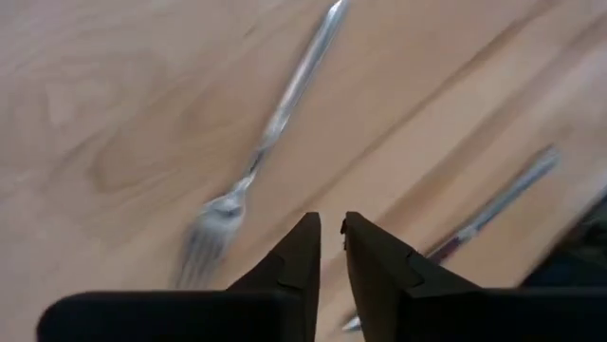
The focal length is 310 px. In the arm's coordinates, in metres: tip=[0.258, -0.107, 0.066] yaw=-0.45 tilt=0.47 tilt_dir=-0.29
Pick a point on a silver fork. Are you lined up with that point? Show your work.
Silver fork: pixel (254, 164)
Spot straight below the gripper: (267, 178)
Offset right in the image ≈ -0.006 m
Offset up in the image ≈ 0.008 m
Image right, in the arm's axes = (cos(yaw), sin(yaw)) = (cos(-0.45), sin(-0.45)) = (0.900, -0.435)
Image up, in the arm's axes = (-sin(yaw), cos(yaw)) = (0.435, 0.900)
Move = offset right × image right + offset up × image up = -0.006 × (0.900, -0.435) + 0.008 × (0.435, 0.900) = (-0.002, 0.010) m
Target = tip + move = (0.258, -0.107) + (-0.002, 0.010) = (0.256, -0.097) m
Length of the move = √((-0.002)² + 0.010²) = 0.010 m
Lined up (within 0.02 m)? 0.010 < 0.02, so yes
